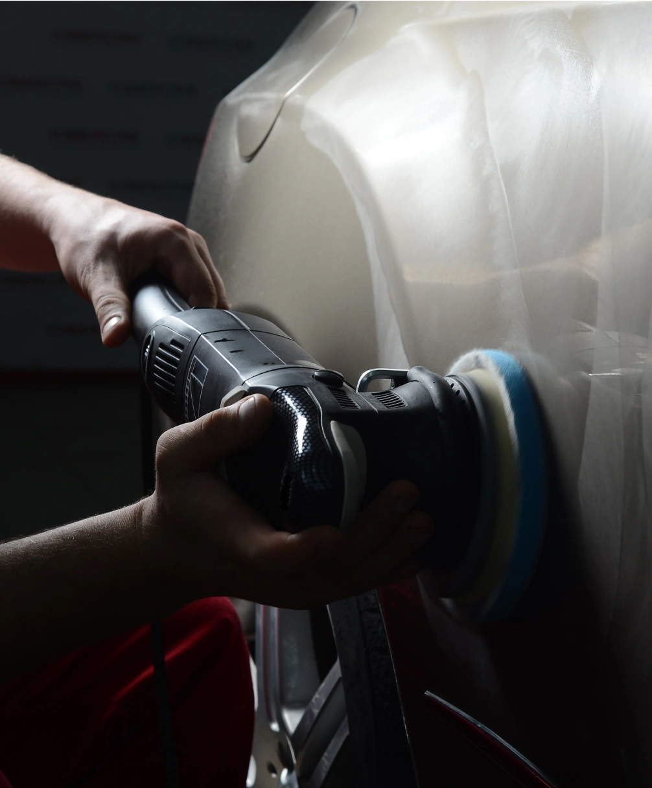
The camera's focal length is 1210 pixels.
### I'm about to grab the black tool housing. How wide is it? Tell me briefly.
Somewhere near 0.098 metres.

### what is distance of the blue foam pad at (529, 487) to the camera
Tell me briefly.
It's about 0.724 metres away.

### I'd like the distance from the camera to the polishing pad at (509, 490). Tell me briefly.
I'd estimate 0.733 metres.

### I'm curious how long the polishing pad at (509, 490) is. Tell me briefly.
Somewhere around 0.161 metres.

